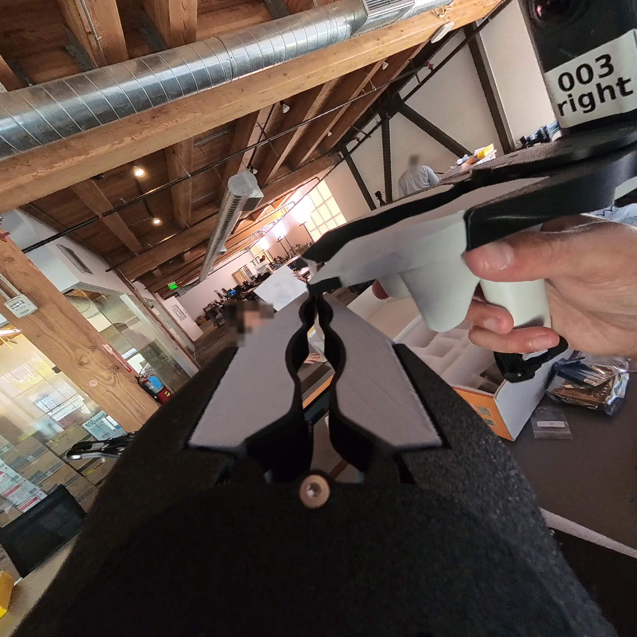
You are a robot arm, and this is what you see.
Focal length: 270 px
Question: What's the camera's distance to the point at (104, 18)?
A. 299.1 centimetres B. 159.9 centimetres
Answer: B. 159.9 centimetres

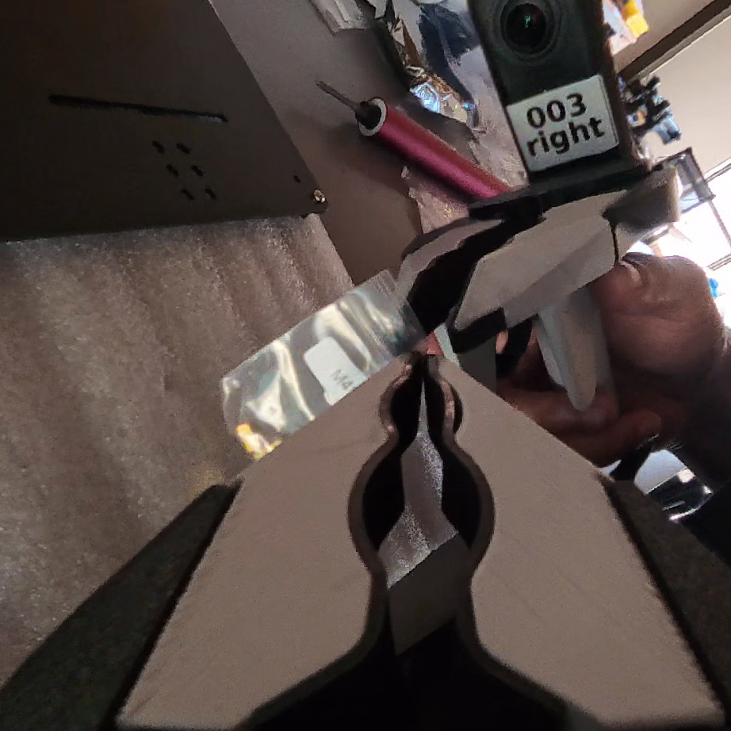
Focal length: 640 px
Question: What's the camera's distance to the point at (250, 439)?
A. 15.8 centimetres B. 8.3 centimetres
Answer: A. 15.8 centimetres

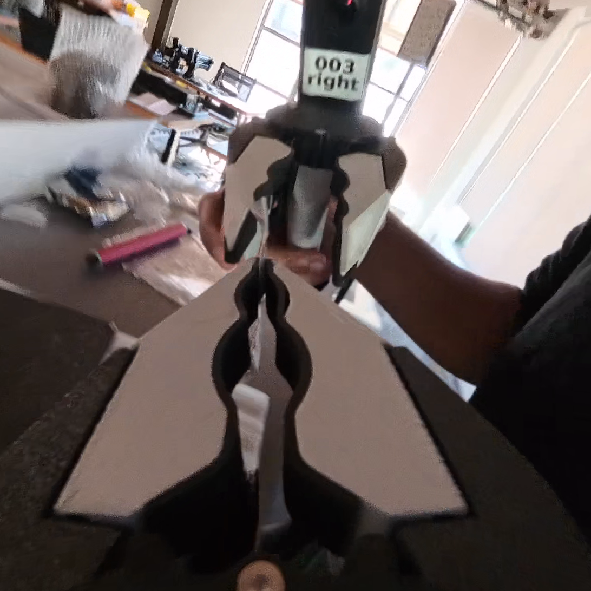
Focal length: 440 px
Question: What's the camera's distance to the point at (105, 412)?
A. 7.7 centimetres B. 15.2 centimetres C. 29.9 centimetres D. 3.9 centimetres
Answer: A. 7.7 centimetres

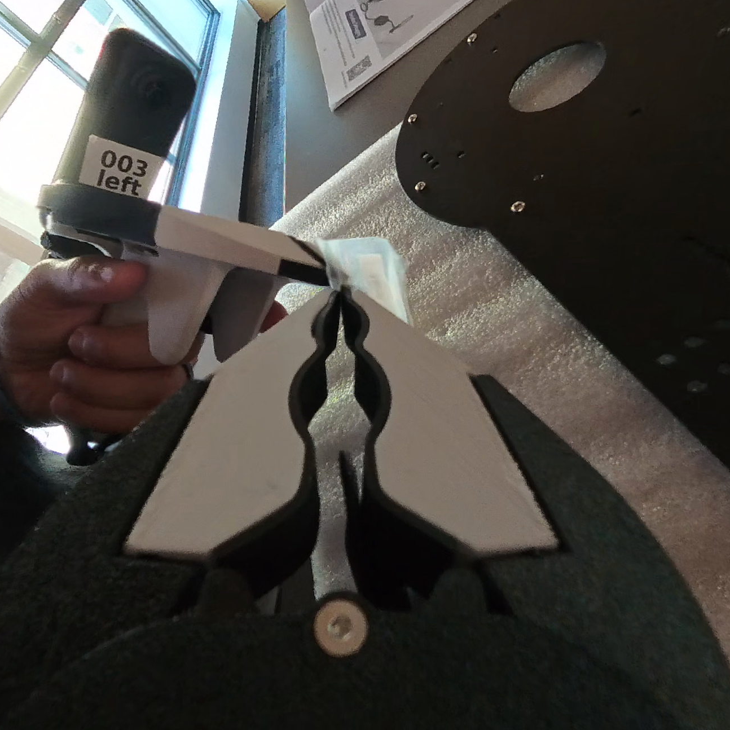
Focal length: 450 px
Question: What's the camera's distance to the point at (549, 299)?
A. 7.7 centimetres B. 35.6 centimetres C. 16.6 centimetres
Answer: C. 16.6 centimetres

